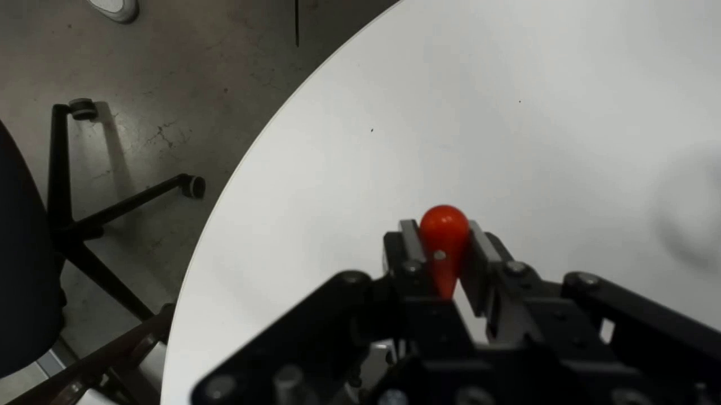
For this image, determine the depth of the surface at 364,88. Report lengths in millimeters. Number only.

330

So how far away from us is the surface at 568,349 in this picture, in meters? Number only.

0.088

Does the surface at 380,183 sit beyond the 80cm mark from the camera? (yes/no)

No.

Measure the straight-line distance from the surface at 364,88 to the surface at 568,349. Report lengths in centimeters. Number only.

27.5

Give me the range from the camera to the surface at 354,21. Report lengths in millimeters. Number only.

1065

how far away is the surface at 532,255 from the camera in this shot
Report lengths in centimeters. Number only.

31.6

